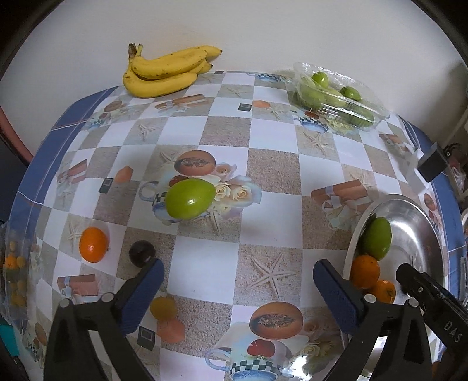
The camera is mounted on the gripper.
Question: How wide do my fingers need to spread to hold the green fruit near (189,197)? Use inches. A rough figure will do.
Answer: 2 in

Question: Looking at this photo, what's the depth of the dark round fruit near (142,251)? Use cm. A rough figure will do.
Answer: 15 cm

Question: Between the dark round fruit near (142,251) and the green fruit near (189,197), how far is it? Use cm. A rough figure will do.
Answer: 7 cm

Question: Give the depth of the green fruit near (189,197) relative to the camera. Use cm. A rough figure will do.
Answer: 16 cm

